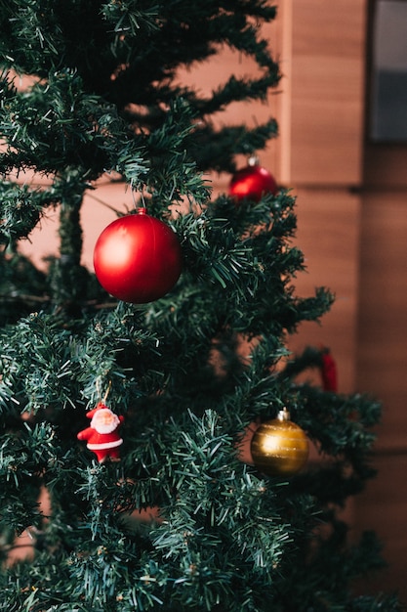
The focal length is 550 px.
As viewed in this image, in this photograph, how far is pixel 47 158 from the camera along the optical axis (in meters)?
0.57

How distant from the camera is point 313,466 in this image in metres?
1.00

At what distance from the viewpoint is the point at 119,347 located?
54cm

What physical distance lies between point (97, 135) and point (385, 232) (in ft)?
2.85

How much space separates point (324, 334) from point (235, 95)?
1.98 ft

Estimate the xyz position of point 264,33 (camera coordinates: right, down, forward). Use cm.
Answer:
(12, -55, 112)

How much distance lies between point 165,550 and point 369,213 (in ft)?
3.00

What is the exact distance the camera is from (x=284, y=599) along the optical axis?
28.0 inches

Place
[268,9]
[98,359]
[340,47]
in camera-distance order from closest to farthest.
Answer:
[98,359] → [268,9] → [340,47]

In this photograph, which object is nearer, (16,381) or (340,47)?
(16,381)

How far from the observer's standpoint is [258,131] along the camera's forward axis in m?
0.81

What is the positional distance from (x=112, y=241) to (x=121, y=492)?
25 cm

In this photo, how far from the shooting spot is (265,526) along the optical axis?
1.70ft

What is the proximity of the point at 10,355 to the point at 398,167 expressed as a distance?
3.27 feet

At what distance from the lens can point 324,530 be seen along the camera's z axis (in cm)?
121

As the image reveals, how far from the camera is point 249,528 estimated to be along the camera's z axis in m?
0.52

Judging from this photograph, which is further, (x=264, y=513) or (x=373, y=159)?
(x=373, y=159)

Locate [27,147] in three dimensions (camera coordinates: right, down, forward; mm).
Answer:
(-170, -153, 536)

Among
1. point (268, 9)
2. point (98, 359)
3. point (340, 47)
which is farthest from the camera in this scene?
point (340, 47)

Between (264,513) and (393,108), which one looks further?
(393,108)

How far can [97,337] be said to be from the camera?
53 cm

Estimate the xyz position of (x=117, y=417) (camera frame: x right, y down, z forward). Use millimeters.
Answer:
(-80, 104, 516)

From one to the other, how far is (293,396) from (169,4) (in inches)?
18.3
